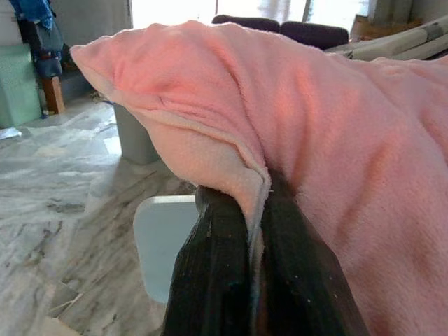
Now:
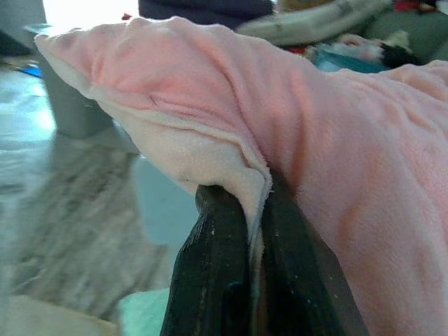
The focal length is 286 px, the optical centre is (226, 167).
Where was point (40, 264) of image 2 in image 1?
[79, 288]
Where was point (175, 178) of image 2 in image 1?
moved
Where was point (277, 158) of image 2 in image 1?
moved
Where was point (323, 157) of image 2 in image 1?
moved
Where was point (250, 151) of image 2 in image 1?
moved
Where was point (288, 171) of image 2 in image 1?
moved
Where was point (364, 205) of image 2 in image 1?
moved
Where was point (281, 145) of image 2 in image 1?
moved
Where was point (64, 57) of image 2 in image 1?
moved
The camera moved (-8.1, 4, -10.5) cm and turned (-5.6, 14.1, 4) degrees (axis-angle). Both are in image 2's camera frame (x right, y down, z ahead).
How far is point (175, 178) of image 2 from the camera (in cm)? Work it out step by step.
Match in image 1: it moved, so can't triangulate
Estimated depth ≈ 9.2 cm
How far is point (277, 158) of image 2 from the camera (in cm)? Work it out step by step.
Match in image 1: it moved, so can't triangulate
Estimated depth ≈ 9.4 cm
